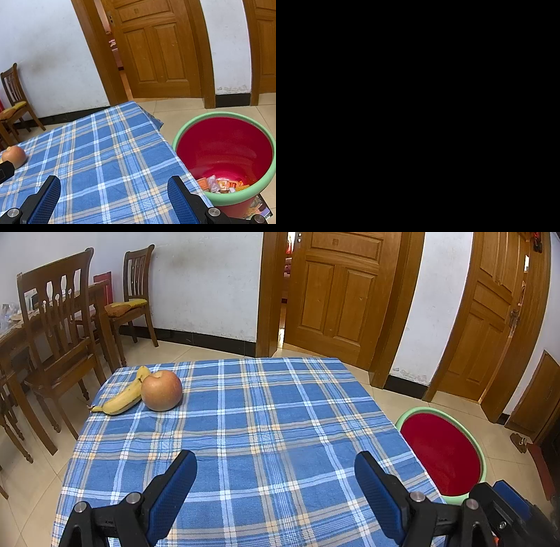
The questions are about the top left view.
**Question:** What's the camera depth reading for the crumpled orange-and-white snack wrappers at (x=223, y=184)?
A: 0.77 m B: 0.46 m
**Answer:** B: 0.46 m

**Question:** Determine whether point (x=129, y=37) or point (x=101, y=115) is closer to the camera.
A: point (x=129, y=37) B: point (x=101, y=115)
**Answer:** B: point (x=101, y=115)

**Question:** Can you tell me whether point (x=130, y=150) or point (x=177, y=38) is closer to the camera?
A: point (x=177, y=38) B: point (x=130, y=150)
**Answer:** B: point (x=130, y=150)

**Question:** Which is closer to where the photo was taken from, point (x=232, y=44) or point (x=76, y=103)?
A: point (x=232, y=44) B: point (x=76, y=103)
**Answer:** A: point (x=232, y=44)

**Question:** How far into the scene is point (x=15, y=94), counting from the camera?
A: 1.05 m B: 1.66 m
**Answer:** B: 1.66 m

